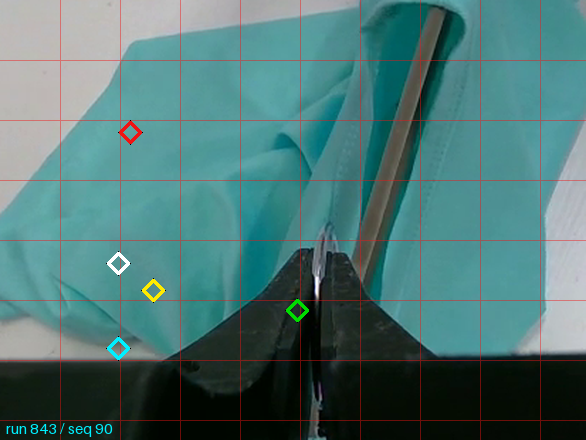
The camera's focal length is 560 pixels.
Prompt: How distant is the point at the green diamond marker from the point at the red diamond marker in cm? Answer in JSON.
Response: {"estimate_cm": 36.0}

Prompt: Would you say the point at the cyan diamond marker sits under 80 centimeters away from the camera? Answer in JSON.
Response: {"estimate": true}

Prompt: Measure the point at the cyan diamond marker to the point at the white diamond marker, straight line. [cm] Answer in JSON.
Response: {"estimate_cm": 6.5}

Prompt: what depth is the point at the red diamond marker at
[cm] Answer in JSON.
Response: {"estimate_cm": 43.0}

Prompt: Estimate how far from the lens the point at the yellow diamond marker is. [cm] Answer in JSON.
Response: {"estimate_cm": 37.3}

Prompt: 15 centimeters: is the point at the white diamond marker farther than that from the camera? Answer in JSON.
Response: {"estimate": true}

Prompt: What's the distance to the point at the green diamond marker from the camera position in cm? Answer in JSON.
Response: {"estimate_cm": 10.3}

